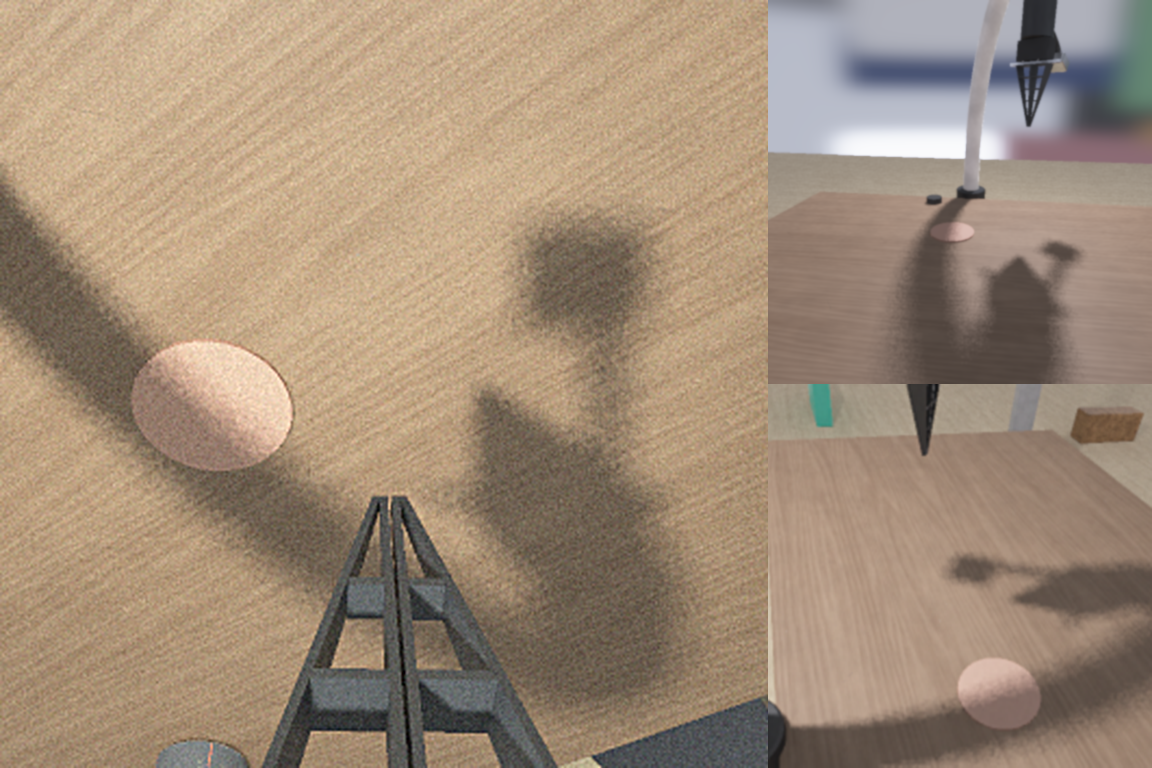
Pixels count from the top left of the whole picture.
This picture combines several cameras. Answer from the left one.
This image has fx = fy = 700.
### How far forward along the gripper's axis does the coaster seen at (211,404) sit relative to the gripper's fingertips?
About 9 inches.

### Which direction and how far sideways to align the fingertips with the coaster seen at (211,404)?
Roughly 4 inches to the left.

